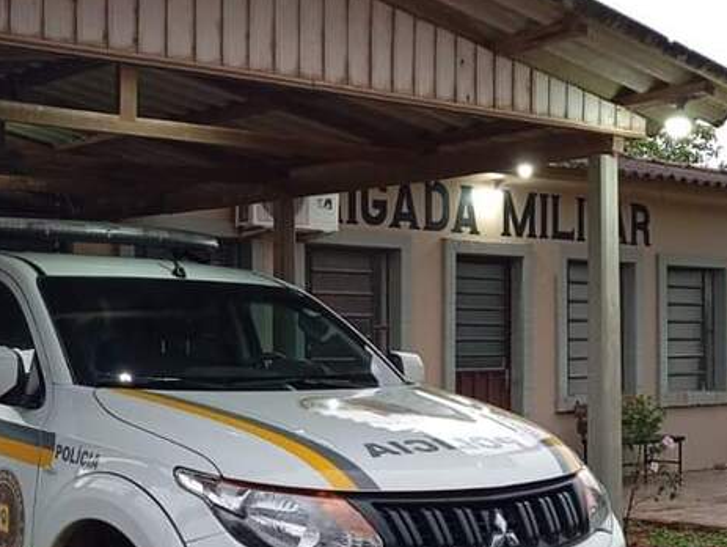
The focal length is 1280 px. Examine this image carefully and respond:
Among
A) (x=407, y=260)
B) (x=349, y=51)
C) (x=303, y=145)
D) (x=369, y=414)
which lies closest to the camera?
(x=369, y=414)

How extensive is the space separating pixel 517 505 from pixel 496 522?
13cm

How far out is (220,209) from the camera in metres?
9.71

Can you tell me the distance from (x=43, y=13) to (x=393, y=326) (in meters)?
6.88

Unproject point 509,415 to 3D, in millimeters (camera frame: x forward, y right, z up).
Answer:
(5203, 597, -580)

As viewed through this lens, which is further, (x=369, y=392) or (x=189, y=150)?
(x=189, y=150)

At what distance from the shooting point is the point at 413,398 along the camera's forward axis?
518 centimetres

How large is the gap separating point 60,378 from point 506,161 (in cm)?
299

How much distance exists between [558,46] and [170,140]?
209 centimetres

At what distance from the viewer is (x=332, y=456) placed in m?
4.12

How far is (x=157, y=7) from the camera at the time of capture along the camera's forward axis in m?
5.15

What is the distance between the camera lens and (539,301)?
497 inches

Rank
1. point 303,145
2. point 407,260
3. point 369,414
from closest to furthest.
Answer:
1. point 369,414
2. point 303,145
3. point 407,260

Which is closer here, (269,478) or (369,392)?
(269,478)

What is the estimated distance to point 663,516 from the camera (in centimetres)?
1067

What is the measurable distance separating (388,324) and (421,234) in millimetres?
874

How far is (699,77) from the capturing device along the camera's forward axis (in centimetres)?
640

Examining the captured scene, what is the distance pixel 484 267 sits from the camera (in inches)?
488

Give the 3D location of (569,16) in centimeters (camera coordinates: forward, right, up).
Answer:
(590, 94, 117)

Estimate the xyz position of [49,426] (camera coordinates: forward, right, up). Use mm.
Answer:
(4705, -1143, -560)

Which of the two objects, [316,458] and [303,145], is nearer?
[316,458]

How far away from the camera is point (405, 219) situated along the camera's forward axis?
1144cm

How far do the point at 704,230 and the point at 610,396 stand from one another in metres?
8.34
